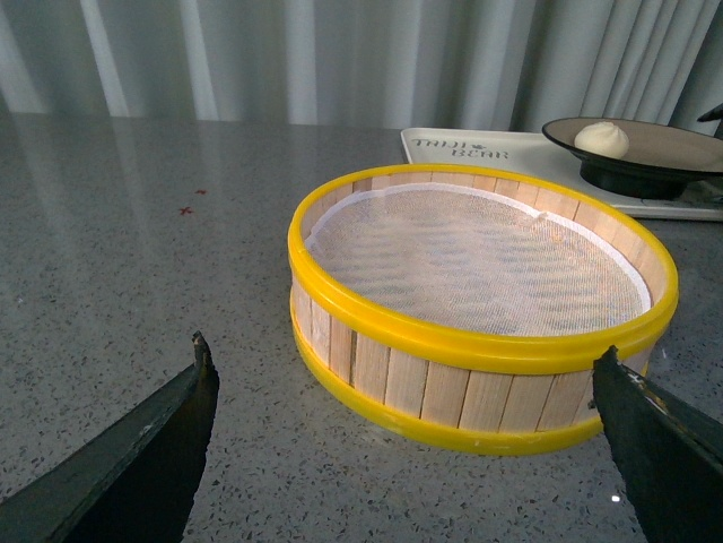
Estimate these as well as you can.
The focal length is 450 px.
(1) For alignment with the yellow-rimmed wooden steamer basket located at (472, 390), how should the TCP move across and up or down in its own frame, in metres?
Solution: The gripper should go 0.04 m to the right and 0.07 m down.
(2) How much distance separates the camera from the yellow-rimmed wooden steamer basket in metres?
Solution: It's 0.19 m away.
